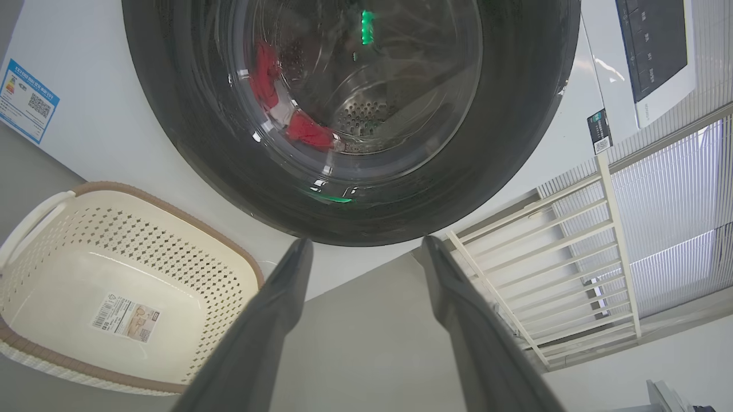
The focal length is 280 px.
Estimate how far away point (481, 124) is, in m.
0.351
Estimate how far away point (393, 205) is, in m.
0.427
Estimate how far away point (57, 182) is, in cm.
42.4
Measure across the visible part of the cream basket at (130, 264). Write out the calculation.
Real size ≈ 23.9 cm
Edges: (73, 380), (163, 201)
Apparent size = √((163 − 73)² + (380 − 201)²) = 200 px
